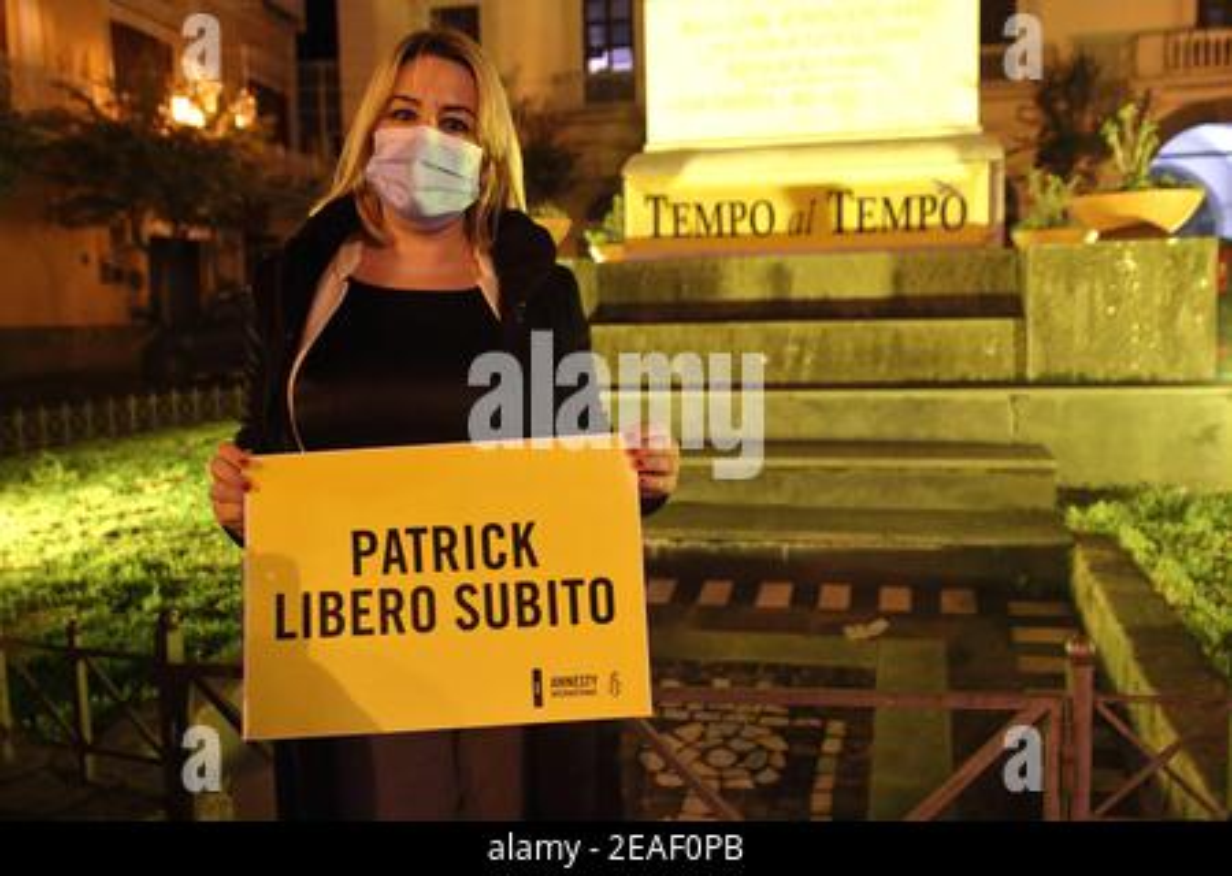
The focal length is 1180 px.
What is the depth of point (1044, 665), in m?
4.902
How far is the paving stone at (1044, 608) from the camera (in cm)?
574.6
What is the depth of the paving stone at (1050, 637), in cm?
533.8
